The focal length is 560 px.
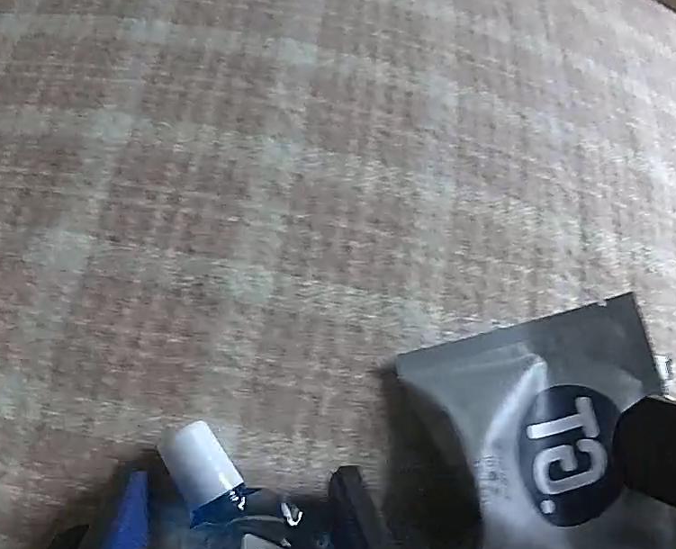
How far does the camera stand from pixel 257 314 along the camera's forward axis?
12.6 cm

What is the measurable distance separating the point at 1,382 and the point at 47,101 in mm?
79

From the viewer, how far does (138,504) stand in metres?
0.092

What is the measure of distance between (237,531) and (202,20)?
0.141 meters

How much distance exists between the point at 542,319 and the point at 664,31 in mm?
182

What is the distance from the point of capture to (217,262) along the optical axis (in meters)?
0.128

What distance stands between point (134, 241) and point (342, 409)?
6.3cm

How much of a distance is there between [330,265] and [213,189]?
3.4 centimetres

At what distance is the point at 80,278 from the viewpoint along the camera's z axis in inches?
4.73

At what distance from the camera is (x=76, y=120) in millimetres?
134

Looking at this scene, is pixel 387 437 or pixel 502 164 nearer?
pixel 387 437

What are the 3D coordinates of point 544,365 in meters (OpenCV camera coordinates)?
(0.051, 0.021, 0.128)

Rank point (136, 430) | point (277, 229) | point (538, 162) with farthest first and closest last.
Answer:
point (538, 162)
point (277, 229)
point (136, 430)

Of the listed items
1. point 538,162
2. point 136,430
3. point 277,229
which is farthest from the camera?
point 538,162

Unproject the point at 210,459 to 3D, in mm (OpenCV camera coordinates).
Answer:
(-25, 37, 103)

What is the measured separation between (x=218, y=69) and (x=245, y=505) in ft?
0.376

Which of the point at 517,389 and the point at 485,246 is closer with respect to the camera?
the point at 517,389

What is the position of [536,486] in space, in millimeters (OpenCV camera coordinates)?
(47, 47, 116)

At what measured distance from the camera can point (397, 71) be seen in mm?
160

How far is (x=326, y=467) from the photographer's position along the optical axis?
11.8 cm

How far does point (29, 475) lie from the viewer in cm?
10.3

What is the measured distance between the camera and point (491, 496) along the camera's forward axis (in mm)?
112

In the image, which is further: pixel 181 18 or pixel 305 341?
pixel 181 18
